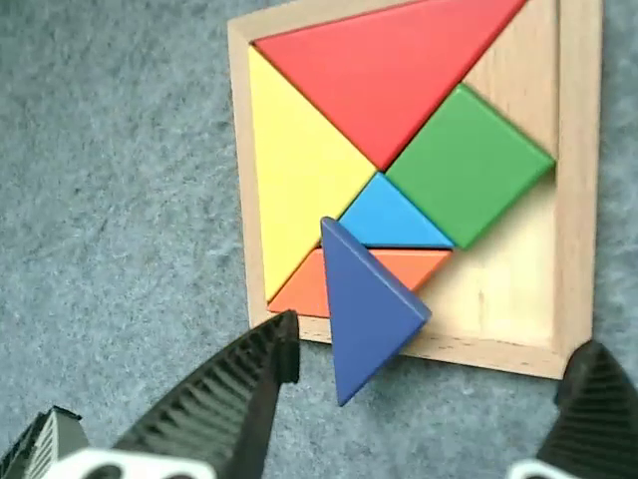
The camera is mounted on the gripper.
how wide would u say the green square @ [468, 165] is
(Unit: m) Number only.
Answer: 0.034
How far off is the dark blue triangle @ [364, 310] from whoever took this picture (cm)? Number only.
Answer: 14.4
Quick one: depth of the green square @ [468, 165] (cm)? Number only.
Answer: 13.2
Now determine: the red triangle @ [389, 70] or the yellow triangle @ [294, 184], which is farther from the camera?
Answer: yellow triangle
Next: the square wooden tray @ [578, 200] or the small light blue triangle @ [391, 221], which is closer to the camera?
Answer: square wooden tray
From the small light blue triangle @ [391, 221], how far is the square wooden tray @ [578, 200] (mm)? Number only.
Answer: 53
